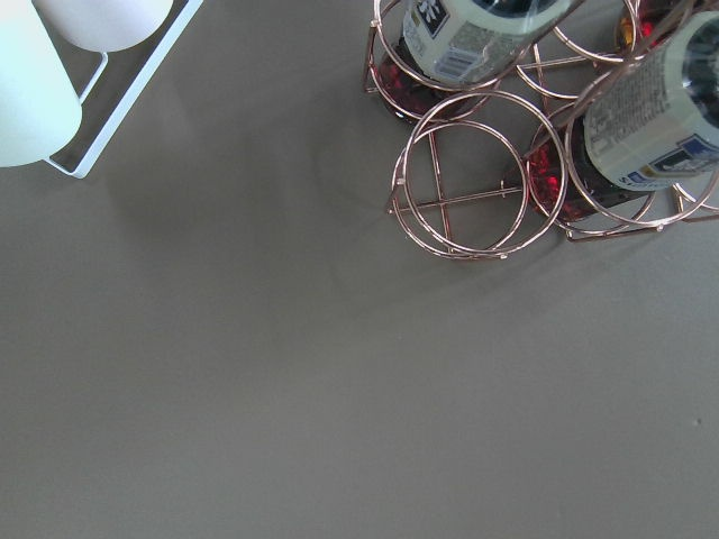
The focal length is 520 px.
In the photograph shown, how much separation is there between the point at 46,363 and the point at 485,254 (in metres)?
0.32

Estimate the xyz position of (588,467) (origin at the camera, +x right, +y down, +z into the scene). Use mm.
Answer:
(169, 145, 387)

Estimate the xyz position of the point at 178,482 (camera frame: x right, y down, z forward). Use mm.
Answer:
(-131, 151, 375)

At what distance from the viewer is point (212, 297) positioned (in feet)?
1.24

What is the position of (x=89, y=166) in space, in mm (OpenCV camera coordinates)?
(-194, -76, 374)

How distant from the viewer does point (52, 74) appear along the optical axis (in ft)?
0.89

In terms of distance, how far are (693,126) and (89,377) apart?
39.2cm

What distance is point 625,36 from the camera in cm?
37.8

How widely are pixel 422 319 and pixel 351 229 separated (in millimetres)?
85

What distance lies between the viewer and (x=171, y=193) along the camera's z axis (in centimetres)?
37.9

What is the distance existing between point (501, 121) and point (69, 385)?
36.9 centimetres

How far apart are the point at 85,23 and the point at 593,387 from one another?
0.40m

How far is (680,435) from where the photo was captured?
39.0 centimetres

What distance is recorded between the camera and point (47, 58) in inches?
10.37

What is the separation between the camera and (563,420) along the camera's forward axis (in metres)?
0.39

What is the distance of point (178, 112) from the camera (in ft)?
1.25

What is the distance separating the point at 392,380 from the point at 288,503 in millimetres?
117

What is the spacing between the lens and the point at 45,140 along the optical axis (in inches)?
11.17
